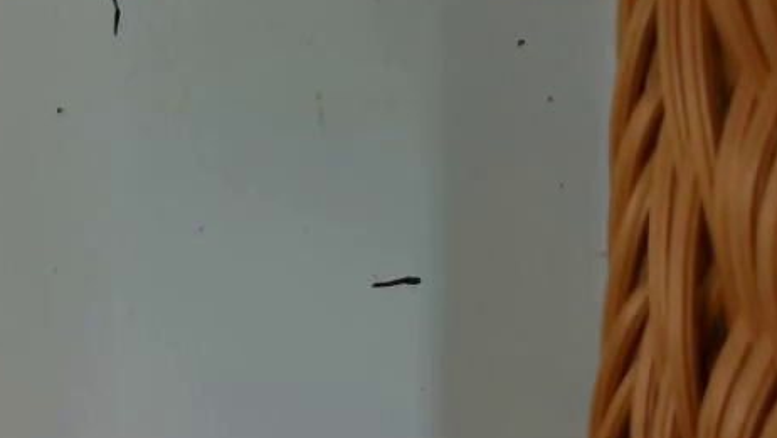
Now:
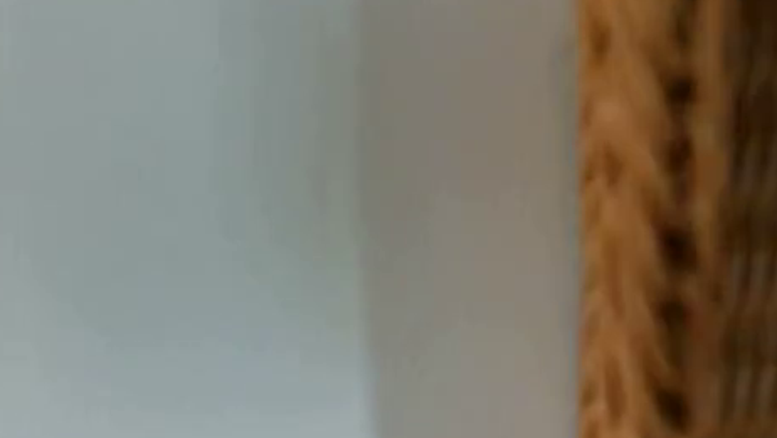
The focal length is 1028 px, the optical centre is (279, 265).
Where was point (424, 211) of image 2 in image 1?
out of view
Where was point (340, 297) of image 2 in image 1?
out of view
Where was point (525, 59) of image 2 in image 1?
out of view
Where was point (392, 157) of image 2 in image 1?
out of view
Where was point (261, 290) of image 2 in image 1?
out of view
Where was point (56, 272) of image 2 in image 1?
out of view
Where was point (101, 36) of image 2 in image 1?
out of view
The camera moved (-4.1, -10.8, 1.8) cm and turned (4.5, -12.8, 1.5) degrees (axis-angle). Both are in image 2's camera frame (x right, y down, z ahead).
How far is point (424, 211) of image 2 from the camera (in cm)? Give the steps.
Match in image 1: out of view, so can't triangulate
Depth ≈ 21.3 cm
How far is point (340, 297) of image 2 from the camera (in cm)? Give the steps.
Match in image 1: out of view, so can't triangulate
Depth ≈ 21.2 cm
